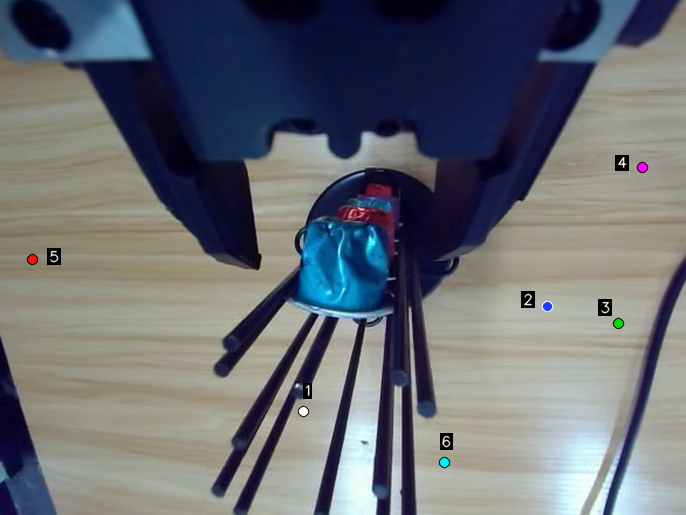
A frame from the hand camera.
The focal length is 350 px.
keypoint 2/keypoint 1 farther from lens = keypoint 1
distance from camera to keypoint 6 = 30.8 cm
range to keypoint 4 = 22.0 cm
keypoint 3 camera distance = 25.0 cm
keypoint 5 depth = 32.5 cm
